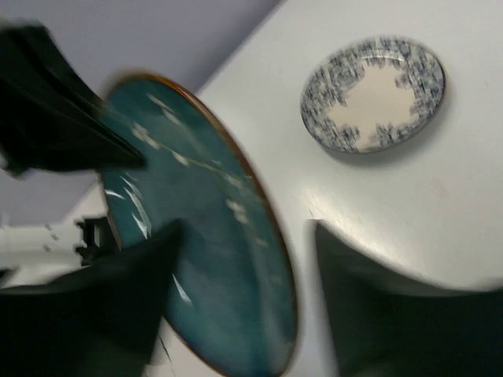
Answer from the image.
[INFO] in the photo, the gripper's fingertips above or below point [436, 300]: above
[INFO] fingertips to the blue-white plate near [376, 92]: 43.7cm
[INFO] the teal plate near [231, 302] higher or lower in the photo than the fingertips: lower
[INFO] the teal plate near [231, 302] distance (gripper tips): 7.7cm
